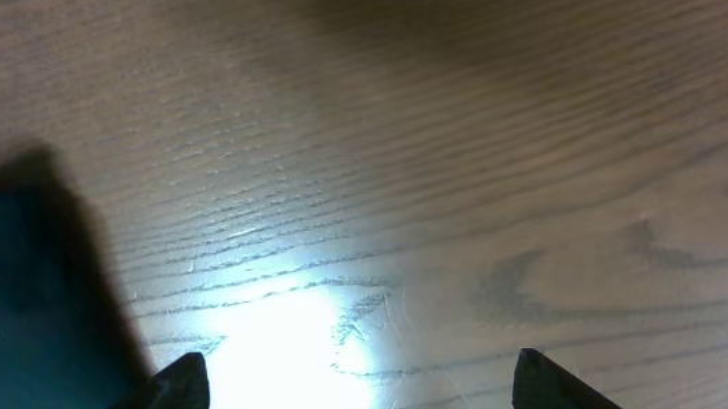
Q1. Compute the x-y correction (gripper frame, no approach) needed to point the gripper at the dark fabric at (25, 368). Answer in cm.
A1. left by 15.8cm, then down by 7.9cm

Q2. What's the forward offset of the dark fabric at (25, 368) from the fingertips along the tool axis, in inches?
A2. approximately 3.5in

